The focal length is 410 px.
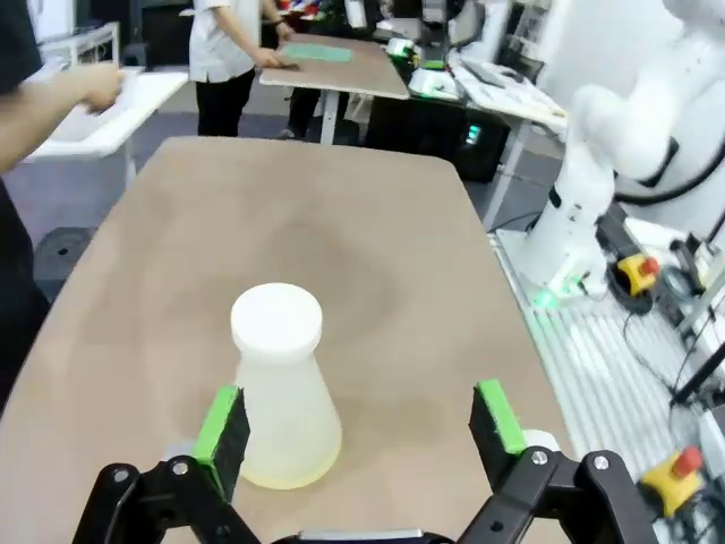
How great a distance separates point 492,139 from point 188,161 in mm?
2295

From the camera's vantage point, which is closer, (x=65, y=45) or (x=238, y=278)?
(x=238, y=278)

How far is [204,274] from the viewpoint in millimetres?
478

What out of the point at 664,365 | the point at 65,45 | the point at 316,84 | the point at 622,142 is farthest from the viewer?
the point at 65,45

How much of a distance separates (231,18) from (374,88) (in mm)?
681

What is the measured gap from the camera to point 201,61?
161.4 cm

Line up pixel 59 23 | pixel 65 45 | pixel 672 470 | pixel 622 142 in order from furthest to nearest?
pixel 59 23 > pixel 65 45 > pixel 622 142 > pixel 672 470

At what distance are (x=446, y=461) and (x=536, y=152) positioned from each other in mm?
3712

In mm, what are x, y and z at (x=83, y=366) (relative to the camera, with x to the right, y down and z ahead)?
(-290, 91, 353)

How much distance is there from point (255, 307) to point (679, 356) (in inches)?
34.47

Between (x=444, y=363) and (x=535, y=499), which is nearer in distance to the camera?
(x=535, y=499)

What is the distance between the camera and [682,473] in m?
0.394

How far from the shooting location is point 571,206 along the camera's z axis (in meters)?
0.661

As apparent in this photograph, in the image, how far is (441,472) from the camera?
338 millimetres

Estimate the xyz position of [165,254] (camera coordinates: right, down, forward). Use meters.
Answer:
(-0.255, -0.033, 0.495)

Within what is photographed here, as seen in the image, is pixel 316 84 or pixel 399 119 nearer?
pixel 316 84

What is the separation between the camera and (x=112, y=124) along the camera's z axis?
79.0 cm

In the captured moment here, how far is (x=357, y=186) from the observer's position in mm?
683

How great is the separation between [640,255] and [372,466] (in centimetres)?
81.8

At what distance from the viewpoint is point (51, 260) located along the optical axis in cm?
104.3

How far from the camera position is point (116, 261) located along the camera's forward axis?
18.52 inches

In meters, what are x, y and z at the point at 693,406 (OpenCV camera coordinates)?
(0.635, 0.242, 0.570)

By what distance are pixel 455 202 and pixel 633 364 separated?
1.515 feet
